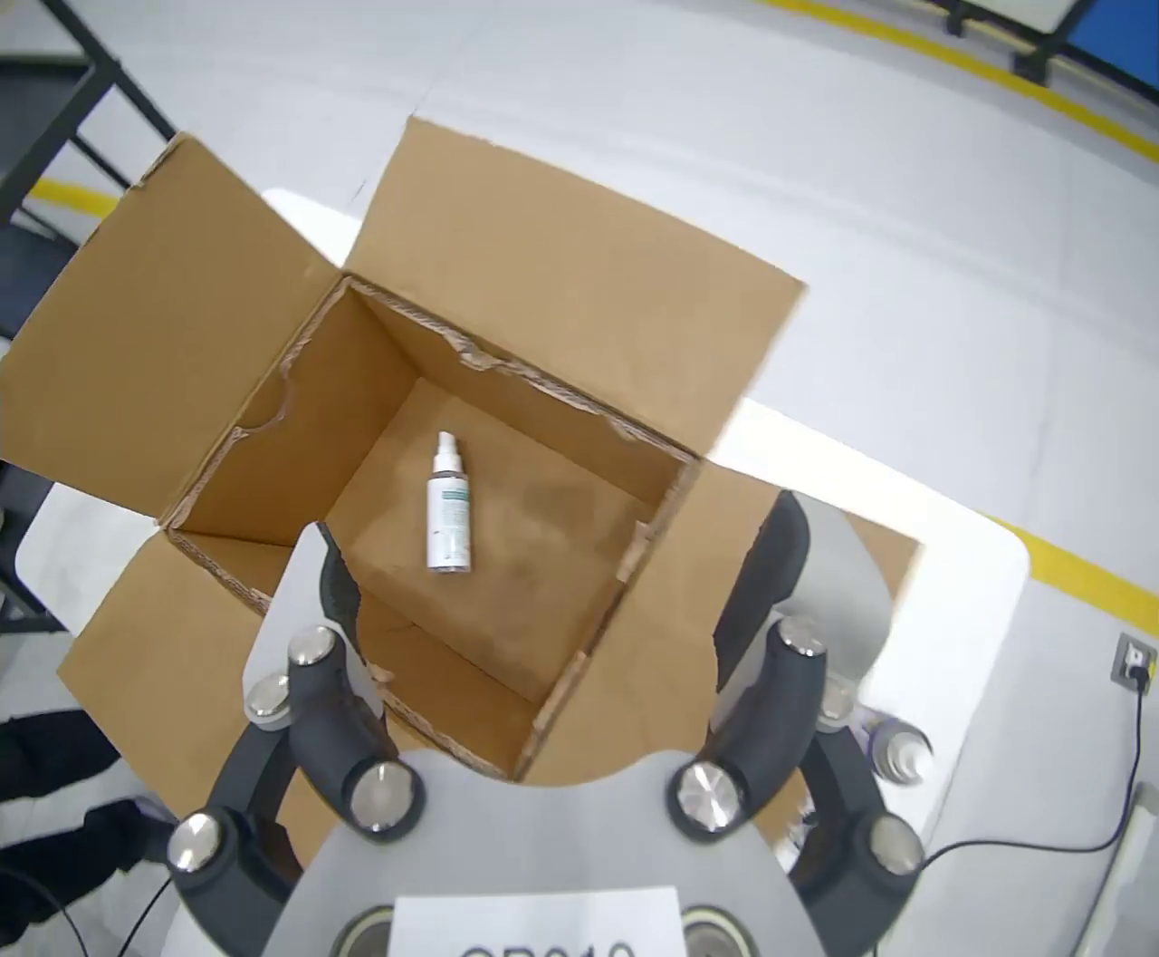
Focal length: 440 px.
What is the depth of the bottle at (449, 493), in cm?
39.9
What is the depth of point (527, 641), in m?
0.401
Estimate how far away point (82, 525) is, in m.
0.454
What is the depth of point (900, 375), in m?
1.074
